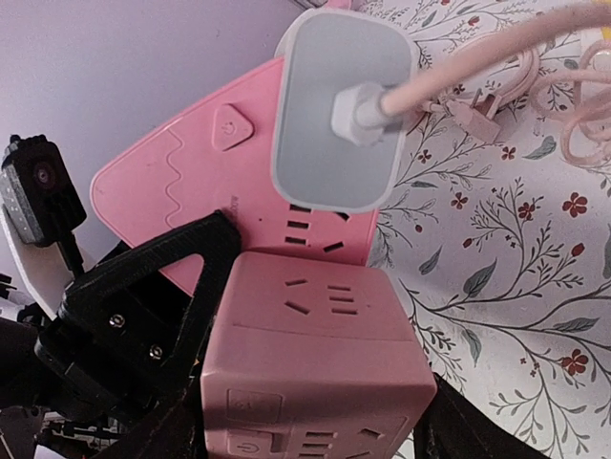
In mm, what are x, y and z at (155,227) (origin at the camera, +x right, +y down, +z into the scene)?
(-59, 0, 116)

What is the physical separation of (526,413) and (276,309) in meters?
0.171

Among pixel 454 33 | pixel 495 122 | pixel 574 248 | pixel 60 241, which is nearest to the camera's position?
pixel 60 241

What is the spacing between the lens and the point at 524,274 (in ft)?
0.573

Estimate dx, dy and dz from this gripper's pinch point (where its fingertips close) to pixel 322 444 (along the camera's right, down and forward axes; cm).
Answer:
(0.3, 0.7, -1.8)

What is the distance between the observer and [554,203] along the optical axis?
170 mm

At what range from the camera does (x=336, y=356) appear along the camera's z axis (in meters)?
0.075

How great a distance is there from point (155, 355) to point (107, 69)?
61.8 cm

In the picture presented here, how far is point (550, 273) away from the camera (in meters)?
0.160

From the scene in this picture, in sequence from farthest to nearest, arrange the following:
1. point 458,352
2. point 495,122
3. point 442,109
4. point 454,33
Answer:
1. point 454,33
2. point 442,109
3. point 495,122
4. point 458,352

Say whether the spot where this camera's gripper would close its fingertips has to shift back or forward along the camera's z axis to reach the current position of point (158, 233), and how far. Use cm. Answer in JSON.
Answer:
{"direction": "forward", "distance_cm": 2.4}

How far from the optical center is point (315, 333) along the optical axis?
0.267 ft

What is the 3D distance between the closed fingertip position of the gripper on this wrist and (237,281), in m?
0.043

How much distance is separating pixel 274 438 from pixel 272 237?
0.068 metres

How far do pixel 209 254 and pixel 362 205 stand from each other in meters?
0.066

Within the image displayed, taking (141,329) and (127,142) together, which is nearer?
(141,329)

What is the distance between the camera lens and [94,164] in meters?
0.529

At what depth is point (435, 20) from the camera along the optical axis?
0.318 m

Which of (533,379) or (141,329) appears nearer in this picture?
(141,329)

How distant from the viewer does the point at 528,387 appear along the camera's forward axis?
0.479 feet

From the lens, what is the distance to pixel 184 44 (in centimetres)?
57.1

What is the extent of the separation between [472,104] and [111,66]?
2.044 feet

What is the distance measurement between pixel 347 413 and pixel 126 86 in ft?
2.190

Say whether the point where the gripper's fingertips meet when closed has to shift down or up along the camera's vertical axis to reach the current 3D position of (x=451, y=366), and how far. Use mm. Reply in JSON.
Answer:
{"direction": "down", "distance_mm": 43}

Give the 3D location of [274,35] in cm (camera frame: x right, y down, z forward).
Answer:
(-7.6, -44.5, 66.7)

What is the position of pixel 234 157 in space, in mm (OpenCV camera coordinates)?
(-25, -24, 106)
